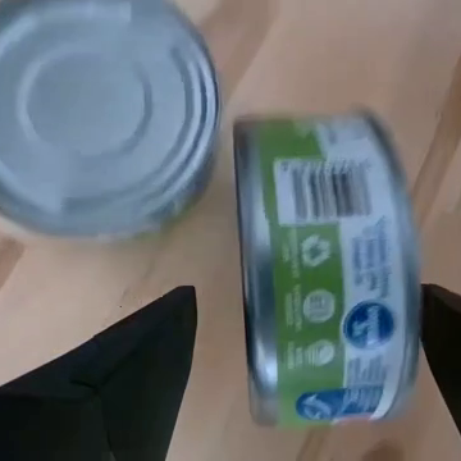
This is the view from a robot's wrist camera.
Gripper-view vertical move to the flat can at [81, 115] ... Up.
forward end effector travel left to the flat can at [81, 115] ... 40 mm.
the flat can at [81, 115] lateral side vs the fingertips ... Left.
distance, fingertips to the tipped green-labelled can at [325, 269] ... 33 mm.
